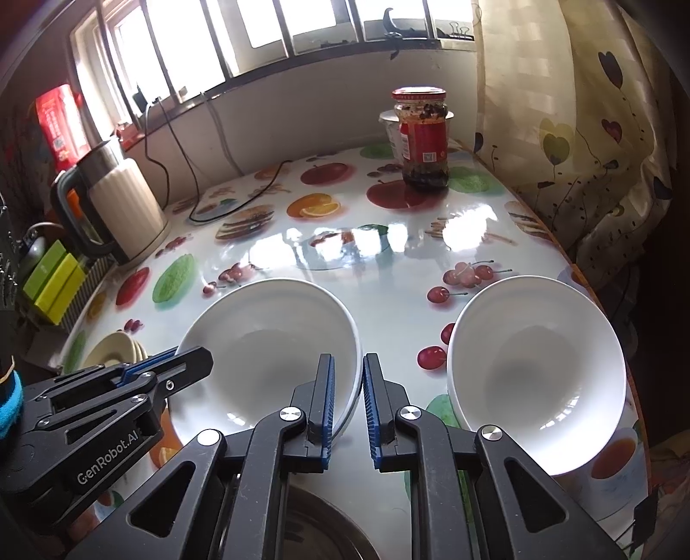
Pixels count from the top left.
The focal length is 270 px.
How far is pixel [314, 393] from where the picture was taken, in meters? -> 0.090 m
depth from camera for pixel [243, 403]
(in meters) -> 0.146 m
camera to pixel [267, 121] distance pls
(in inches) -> 17.8 in
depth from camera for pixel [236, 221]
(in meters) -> 0.371 m
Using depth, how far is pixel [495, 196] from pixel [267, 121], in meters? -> 0.455 m
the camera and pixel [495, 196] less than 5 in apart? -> No
